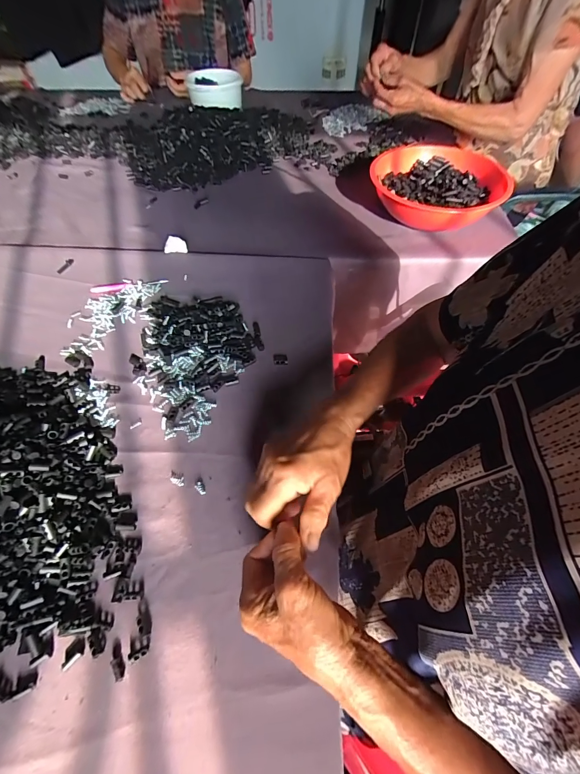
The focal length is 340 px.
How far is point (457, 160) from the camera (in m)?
0.611
